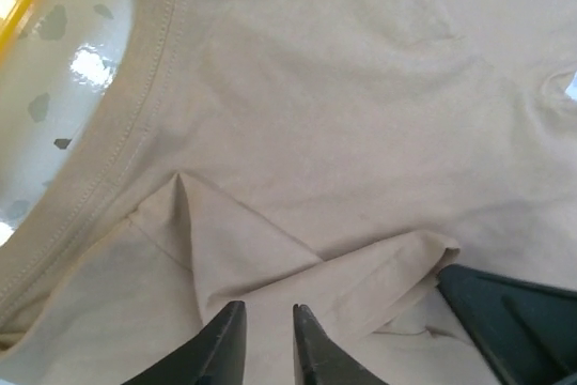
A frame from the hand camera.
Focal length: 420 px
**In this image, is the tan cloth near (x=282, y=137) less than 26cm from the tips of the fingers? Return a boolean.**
True

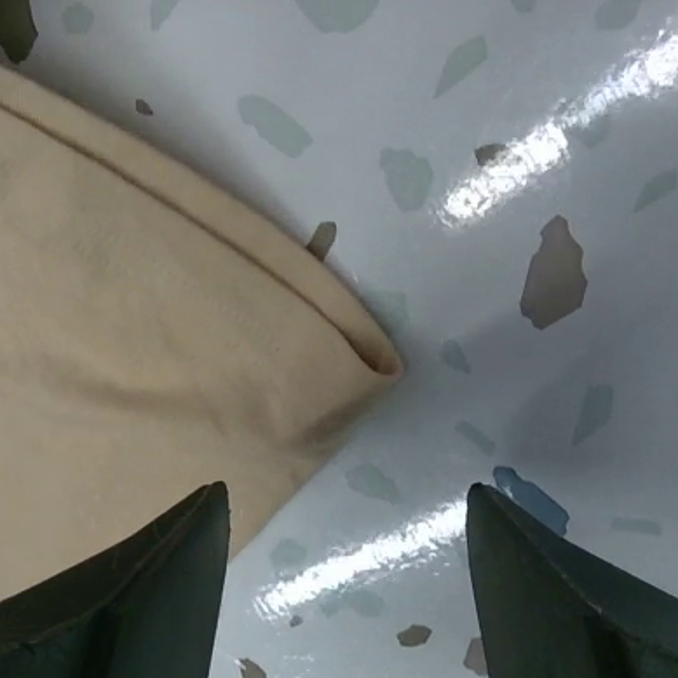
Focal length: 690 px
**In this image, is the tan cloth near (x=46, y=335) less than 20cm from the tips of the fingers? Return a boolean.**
True

